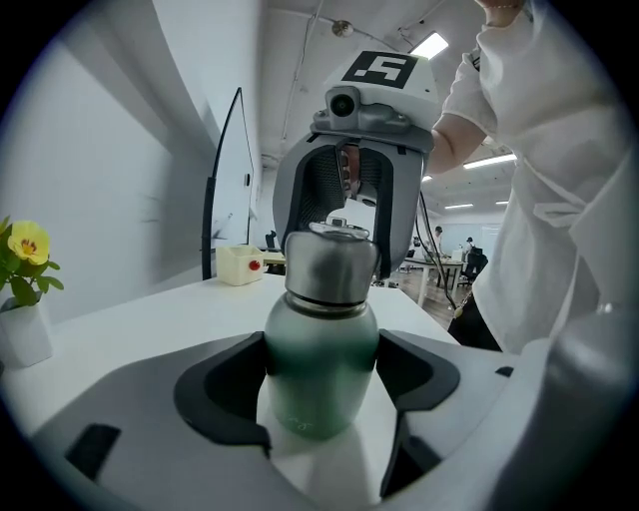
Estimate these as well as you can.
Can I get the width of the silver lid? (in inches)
2 inches.
